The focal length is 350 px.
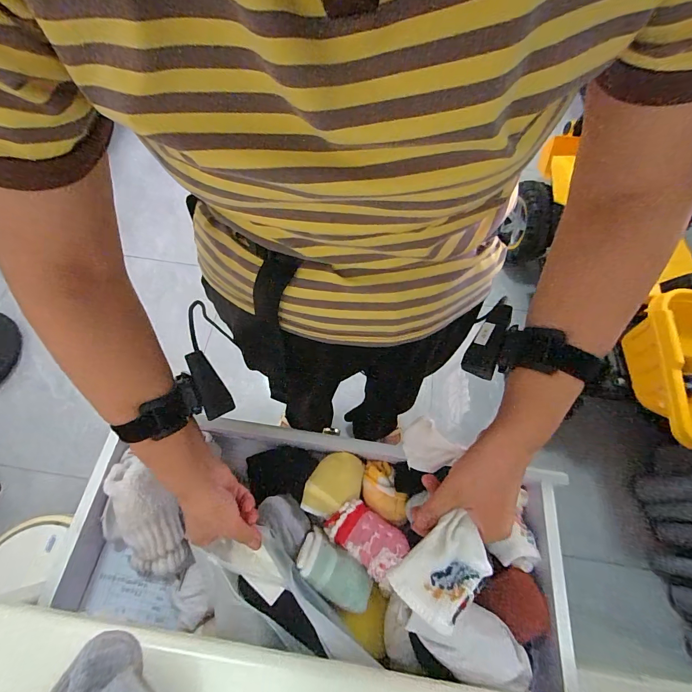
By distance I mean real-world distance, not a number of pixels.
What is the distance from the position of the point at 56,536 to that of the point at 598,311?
1.206 meters

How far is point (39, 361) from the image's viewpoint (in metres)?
1.142

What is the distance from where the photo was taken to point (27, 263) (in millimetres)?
221

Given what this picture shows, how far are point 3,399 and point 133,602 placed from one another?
1.033 m

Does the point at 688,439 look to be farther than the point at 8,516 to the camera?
No

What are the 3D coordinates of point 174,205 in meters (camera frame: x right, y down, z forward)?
(-0.273, -0.223, 0.537)

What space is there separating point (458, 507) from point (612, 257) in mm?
239

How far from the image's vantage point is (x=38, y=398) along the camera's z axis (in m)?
1.091

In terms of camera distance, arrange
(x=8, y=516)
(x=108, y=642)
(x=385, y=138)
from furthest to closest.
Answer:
(x=8, y=516) → (x=108, y=642) → (x=385, y=138)

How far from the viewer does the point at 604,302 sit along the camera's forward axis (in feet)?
0.931

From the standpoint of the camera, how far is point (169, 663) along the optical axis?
0.360m

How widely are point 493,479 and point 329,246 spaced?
0.237m

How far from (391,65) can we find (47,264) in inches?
9.66

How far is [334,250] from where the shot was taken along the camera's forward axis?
279 mm

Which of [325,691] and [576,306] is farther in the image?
[325,691]

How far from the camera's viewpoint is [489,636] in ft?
1.274

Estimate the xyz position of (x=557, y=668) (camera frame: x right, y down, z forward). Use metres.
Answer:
(0.220, 0.335, 0.397)

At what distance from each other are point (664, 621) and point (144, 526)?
49.42 inches

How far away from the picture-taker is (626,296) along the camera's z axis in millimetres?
273

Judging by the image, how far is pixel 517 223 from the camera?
354 millimetres

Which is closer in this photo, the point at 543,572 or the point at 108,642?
the point at 108,642

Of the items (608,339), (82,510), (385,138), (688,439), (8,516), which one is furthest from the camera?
(8,516)

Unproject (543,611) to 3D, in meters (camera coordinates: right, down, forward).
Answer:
(0.220, 0.297, 0.424)
